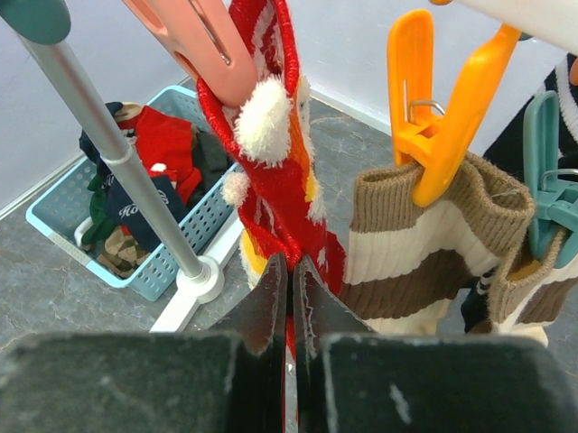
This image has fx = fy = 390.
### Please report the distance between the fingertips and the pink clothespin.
88mm.

